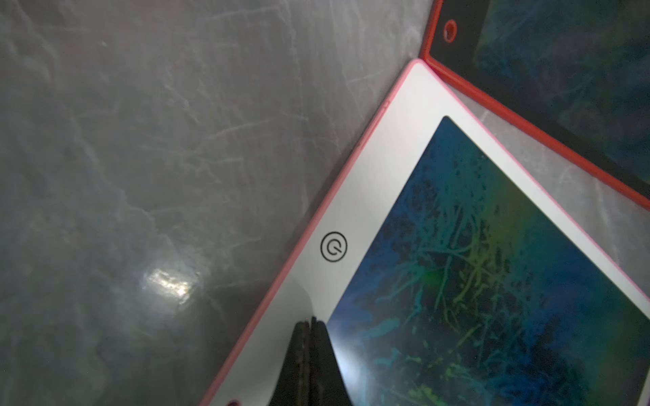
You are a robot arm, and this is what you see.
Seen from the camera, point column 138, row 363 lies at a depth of 0.09 m.
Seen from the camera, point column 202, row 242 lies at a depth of 0.09 m.
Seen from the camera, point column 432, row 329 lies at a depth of 0.12 m.
